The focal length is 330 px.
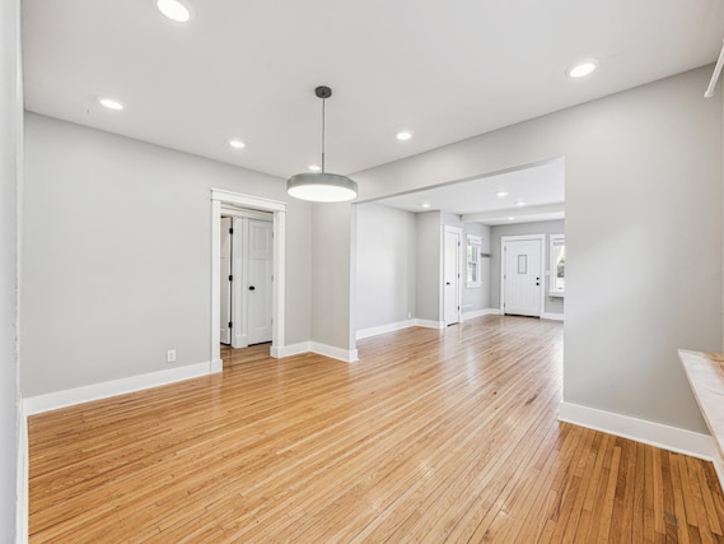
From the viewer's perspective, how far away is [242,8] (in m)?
1.76

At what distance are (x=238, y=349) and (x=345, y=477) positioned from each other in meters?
3.76

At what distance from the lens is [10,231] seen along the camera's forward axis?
625 mm

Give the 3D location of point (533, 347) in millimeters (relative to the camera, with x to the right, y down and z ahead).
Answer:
(2801, 1217, 5188)

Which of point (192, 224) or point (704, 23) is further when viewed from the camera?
point (192, 224)

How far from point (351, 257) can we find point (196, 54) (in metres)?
2.90

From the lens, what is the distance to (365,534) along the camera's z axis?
158 cm

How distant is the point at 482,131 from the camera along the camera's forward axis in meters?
3.10

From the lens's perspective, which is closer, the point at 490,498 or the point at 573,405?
the point at 490,498

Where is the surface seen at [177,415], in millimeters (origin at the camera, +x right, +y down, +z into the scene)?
(-1584, 1238, 2874)

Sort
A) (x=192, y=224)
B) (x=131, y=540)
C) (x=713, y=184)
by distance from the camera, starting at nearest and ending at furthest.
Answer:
1. (x=131, y=540)
2. (x=713, y=184)
3. (x=192, y=224)

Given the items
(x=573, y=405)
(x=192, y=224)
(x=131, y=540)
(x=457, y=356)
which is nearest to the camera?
(x=131, y=540)

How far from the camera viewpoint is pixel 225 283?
5526mm

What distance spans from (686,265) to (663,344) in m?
0.57

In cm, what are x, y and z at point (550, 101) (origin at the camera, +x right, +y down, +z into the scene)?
(150, -136, 254)

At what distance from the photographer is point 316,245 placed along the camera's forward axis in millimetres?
5066

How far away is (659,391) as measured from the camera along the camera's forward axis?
223 cm

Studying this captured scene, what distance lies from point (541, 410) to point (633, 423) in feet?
2.18

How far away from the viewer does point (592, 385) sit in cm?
251

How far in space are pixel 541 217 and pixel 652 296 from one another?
5486mm

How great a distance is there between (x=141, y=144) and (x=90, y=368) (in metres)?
2.31

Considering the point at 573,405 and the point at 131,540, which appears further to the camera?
the point at 573,405

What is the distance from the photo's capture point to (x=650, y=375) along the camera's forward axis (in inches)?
89.3
